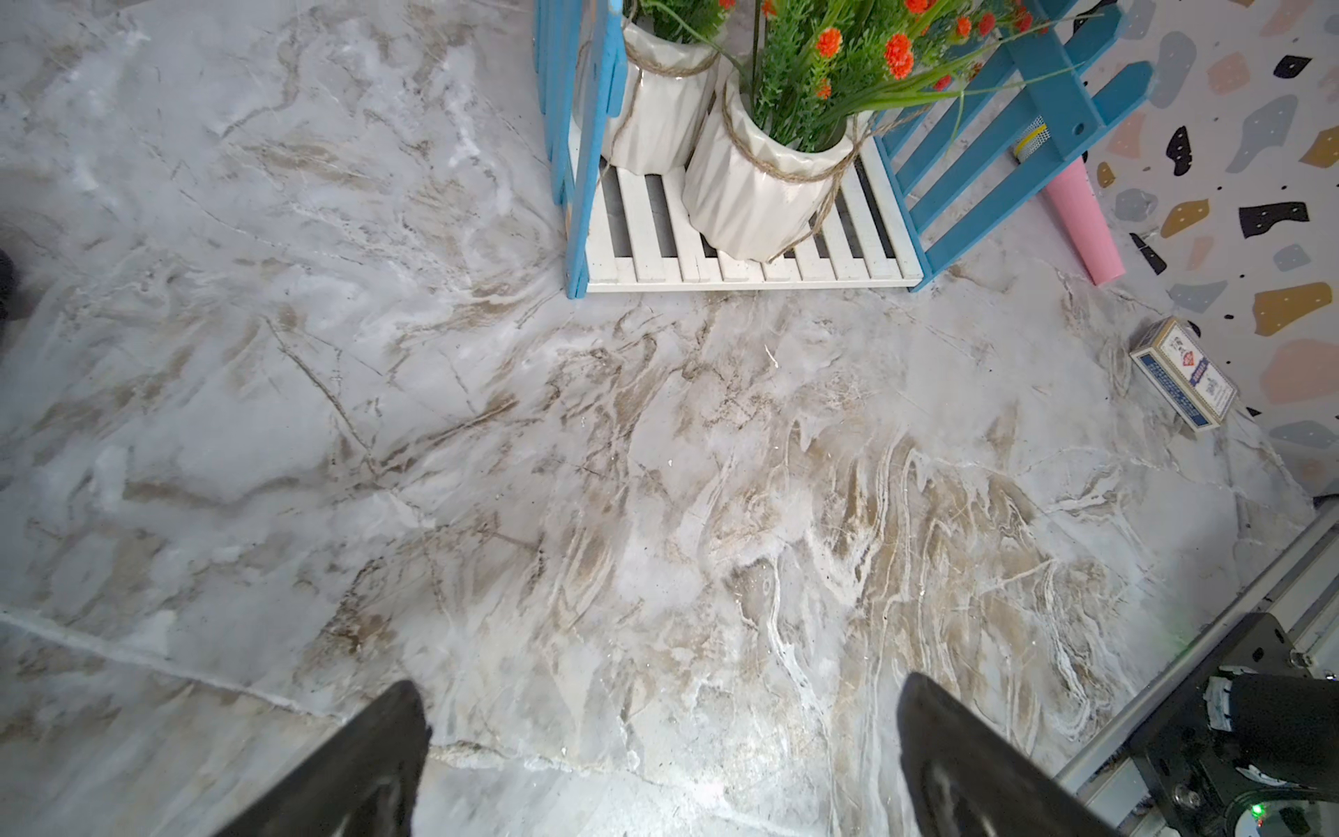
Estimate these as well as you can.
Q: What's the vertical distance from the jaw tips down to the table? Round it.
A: The tips are 17 cm up.
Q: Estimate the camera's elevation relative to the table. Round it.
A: The camera is at 27 cm.
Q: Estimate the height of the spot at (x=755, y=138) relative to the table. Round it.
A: It's 9 cm up.
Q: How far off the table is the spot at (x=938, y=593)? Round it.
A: Its height is 0 cm.
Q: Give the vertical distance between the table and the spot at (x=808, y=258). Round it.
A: It's 2 cm up.
